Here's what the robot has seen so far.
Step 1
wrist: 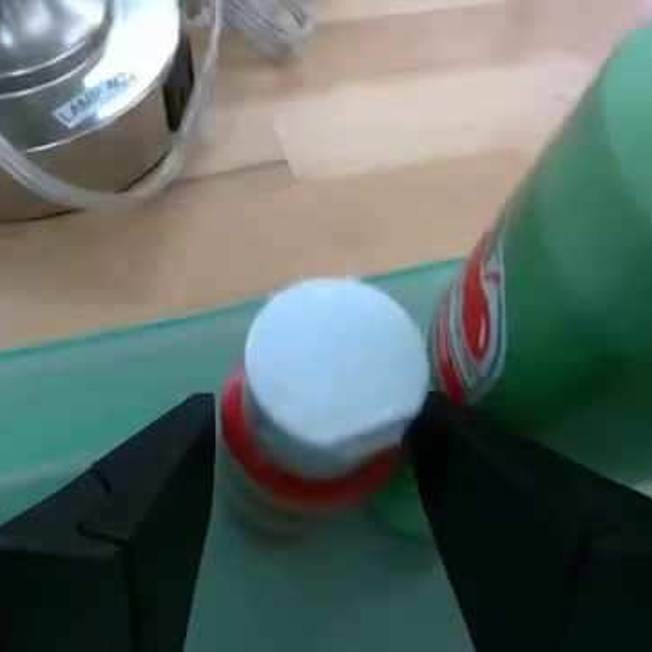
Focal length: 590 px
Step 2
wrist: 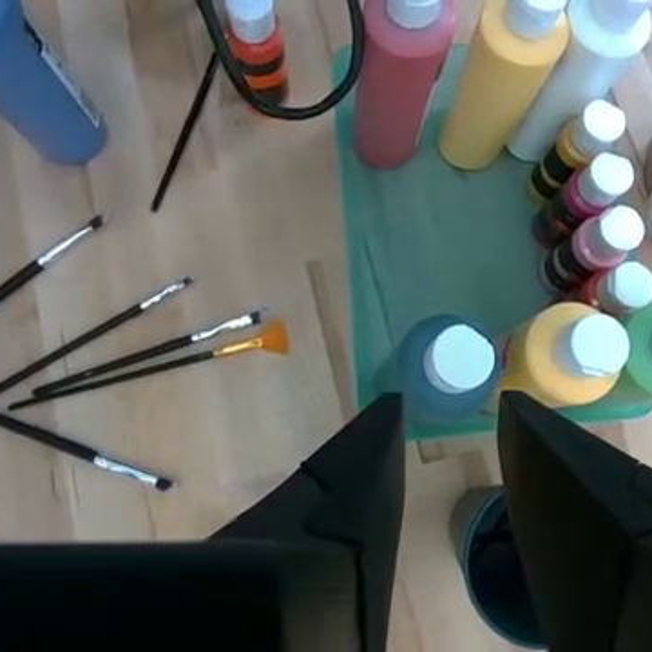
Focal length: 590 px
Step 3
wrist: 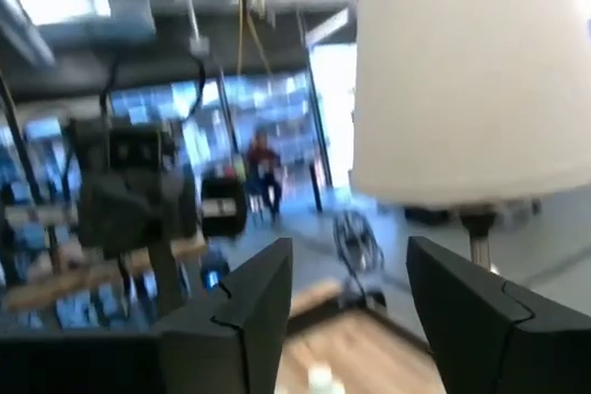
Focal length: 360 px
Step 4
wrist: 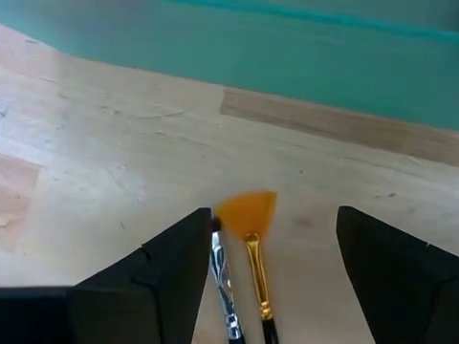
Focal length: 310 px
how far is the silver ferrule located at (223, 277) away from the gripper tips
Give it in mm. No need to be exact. Looks like 38 mm.
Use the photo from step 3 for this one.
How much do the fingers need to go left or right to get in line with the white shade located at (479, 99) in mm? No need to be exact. Should be 98 mm right.
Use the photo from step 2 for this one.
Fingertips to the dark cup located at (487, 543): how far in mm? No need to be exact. The fingertips are 292 mm from the dark cup located at (487, 543).
